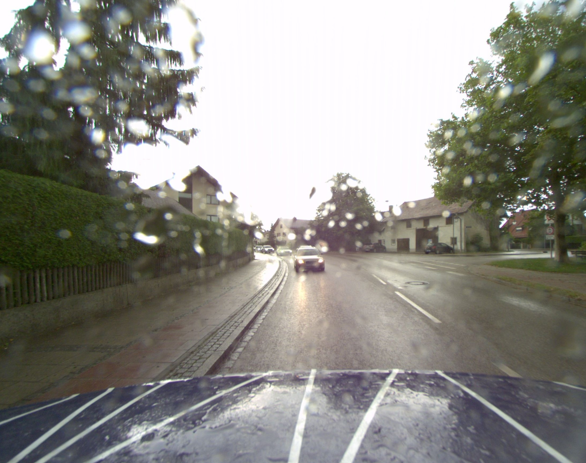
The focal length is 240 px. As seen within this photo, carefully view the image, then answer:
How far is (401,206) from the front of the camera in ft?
139

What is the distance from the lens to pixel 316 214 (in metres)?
49.9

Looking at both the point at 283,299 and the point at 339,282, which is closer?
the point at 283,299

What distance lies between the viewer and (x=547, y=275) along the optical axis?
30.3 feet

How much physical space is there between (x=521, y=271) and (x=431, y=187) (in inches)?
279

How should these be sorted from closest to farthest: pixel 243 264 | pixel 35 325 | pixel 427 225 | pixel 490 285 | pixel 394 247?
pixel 35 325, pixel 490 285, pixel 243 264, pixel 427 225, pixel 394 247

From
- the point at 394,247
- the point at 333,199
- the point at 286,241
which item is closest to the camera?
the point at 394,247

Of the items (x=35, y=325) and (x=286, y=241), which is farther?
(x=286, y=241)

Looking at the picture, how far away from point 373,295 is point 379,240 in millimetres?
37538

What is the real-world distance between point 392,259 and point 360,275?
39.9 feet

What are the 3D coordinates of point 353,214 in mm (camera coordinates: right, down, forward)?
(10451, -2910, 40551)

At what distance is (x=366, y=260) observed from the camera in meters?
22.4

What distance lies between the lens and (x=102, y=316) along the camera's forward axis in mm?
5407

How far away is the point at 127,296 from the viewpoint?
6.14 meters

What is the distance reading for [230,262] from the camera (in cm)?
1492

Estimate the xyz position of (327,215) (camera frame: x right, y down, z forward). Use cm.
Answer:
(667, -299, 4499)

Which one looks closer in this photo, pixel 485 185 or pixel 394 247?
pixel 485 185

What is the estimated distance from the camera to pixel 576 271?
9648mm

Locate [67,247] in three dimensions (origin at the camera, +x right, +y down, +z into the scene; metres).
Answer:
(-4.04, 0.30, 4.79)

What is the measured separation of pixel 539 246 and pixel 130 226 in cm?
5792

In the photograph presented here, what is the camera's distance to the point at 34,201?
4.35m

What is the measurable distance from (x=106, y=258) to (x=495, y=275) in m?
13.4

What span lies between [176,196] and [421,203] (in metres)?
36.8
